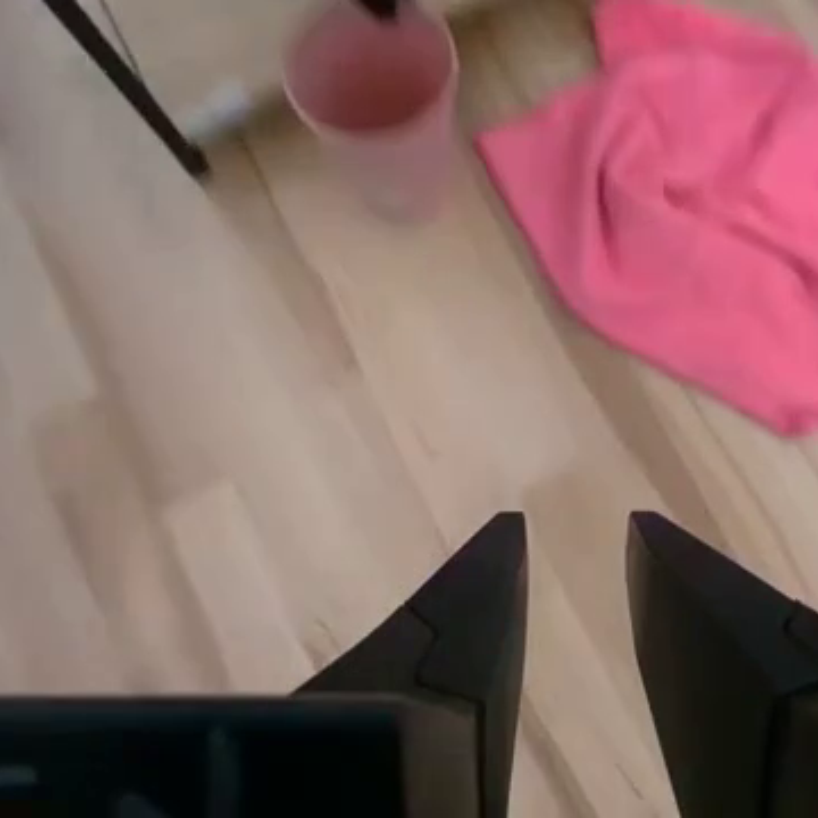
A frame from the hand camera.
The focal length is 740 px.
Q: Could you estimate how far the pink cloth at (705, 207) is from the fingertips of the gripper, in centimetres?
A: Looks like 37.0 centimeters.
